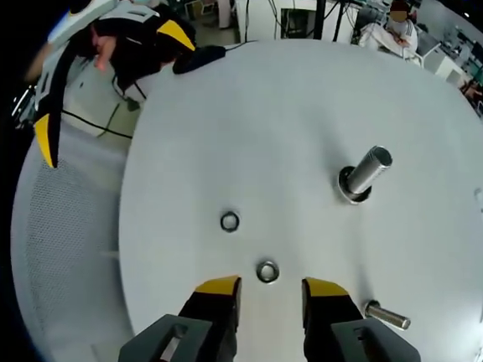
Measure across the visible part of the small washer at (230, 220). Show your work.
Real span ≈ 1.9 cm
Endpoints: (230, 211), (230, 232)
Span in pixels = 232 − 211 = 21 px
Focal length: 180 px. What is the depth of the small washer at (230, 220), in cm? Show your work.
Depth = focal length × real span ÷ span in pixels = 180 × 1.9 ÷ 21 = 16.3 cm
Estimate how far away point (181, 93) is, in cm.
22.2
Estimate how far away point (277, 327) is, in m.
0.124
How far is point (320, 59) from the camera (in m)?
0.239
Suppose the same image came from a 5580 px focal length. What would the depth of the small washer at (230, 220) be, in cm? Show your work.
Depth = focal length × real span ÷ span in pixels = 5580 × 1.9 ÷ 21 = 504.9 cm
